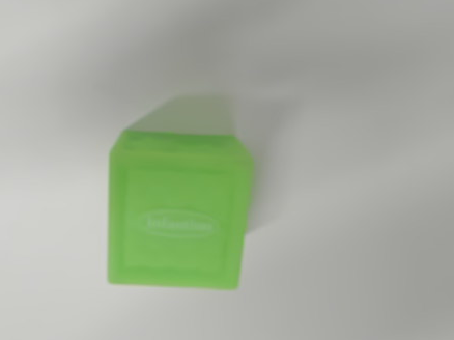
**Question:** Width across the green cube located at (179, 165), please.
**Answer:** Approximately 5.1 cm.

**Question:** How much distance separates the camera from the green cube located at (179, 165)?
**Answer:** I'd estimate 18.9 cm.

